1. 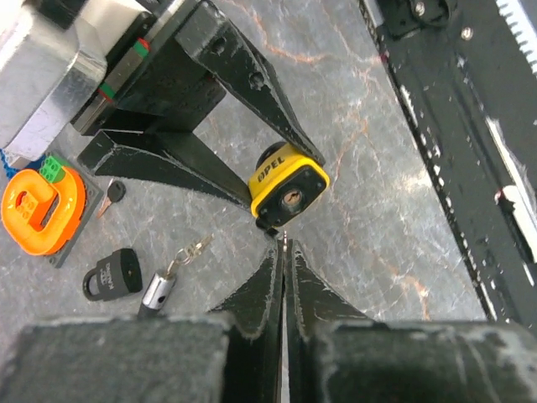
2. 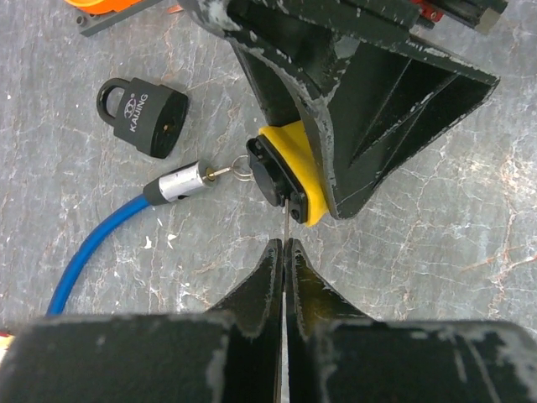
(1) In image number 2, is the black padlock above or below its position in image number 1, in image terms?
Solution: Above
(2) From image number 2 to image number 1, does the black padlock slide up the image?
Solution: No
